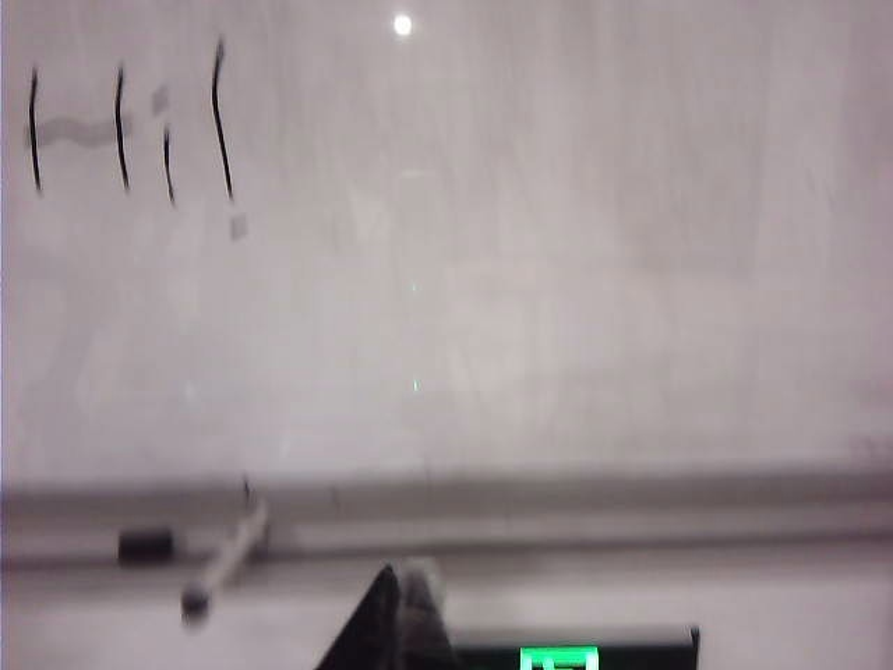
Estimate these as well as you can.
[request] does the marker seen at (225, 556) fall within 20 centimeters of gripper tips
(yes/no)
If something is missing from the image, reply skip.
[reply] No.
